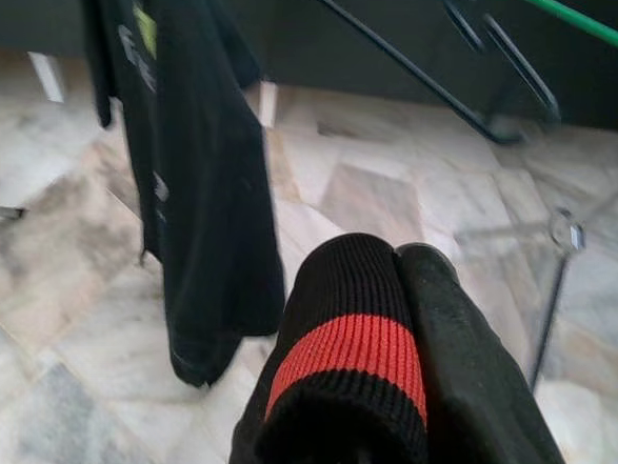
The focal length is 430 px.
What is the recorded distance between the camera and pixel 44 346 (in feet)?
2.674

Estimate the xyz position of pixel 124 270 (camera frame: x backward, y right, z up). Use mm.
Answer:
(-927, -399, -84)

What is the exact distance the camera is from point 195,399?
2.594ft

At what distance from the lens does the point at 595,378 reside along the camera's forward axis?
928 millimetres

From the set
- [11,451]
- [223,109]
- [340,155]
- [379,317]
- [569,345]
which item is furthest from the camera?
[340,155]

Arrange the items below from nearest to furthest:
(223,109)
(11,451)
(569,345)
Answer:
(223,109)
(11,451)
(569,345)

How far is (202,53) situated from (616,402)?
108.3cm

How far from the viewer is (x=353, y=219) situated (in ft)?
3.679

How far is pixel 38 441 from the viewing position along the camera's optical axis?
28.45 inches

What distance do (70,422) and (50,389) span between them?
75mm

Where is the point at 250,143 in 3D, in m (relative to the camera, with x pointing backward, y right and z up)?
(-0.272, -0.037, 0.056)

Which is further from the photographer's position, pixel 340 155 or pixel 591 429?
pixel 340 155

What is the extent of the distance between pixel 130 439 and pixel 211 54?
2.340 ft

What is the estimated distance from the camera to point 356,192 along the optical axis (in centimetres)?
118.6

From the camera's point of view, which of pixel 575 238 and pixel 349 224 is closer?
pixel 575 238

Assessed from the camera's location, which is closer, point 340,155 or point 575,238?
point 575,238

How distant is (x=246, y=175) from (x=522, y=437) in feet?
0.782

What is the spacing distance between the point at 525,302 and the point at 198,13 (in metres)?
1.021

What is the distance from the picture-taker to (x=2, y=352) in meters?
0.800

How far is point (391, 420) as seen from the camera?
0.065 m

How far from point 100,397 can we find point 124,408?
5.0 centimetres

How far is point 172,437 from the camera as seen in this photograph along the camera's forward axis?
74.8 centimetres

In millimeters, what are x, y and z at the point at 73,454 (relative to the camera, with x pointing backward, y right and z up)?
(-717, -395, -372)
